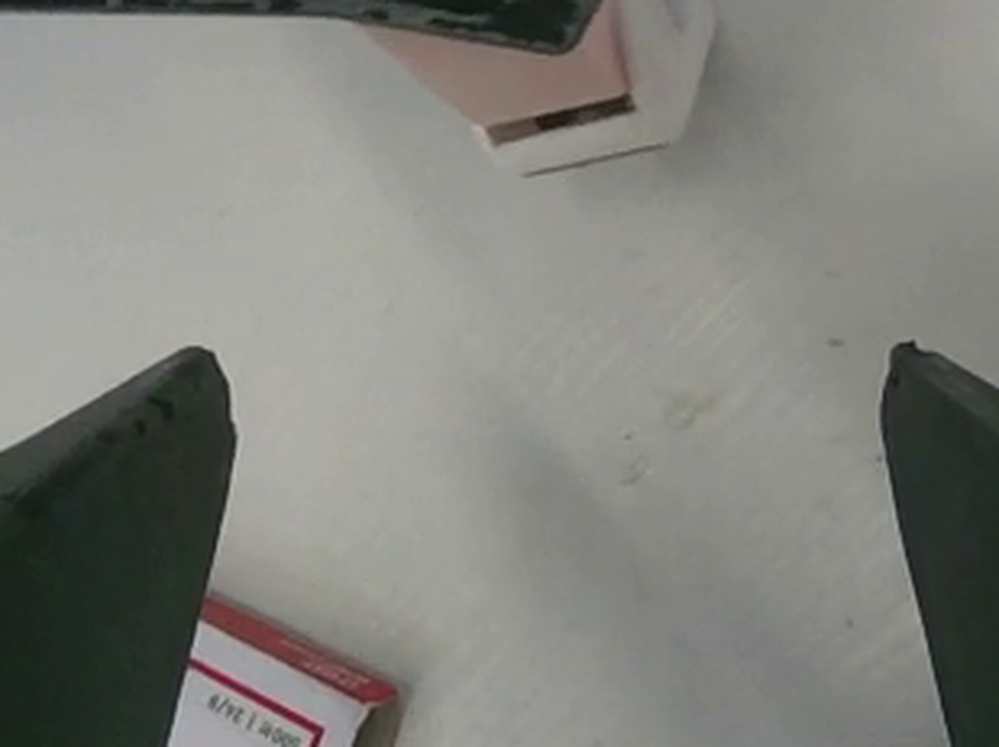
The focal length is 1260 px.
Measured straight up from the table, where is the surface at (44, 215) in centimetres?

0 cm

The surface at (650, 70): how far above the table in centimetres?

4 cm

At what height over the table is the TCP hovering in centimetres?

7 cm

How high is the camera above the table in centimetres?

21 cm

